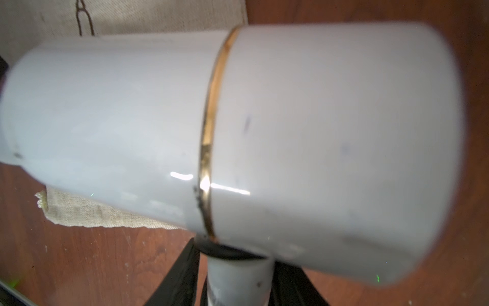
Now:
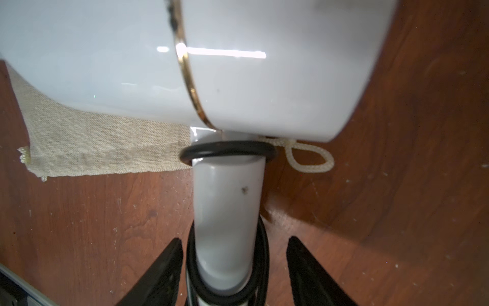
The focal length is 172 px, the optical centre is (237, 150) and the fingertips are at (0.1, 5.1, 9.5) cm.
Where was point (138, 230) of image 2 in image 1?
[149, 265]
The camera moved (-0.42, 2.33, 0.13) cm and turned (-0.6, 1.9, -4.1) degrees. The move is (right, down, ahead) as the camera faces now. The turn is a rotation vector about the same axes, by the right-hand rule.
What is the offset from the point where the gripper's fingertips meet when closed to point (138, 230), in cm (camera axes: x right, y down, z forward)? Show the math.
Same point in image 1: (149, 265)
Lens distortion: small, but non-square pixels can throw off triangulation
Estimated depth: about 15.2 cm
Right of the camera: about -8.7 cm
Down from the camera: about 6.6 cm
From the fingertips = (right, down, depth) - fingertips = (-8.7, 6.6, 15.2) - (0.1, 5.1, 9.5) = (-8.8, 1.5, 5.7) cm
Between the fingers? no
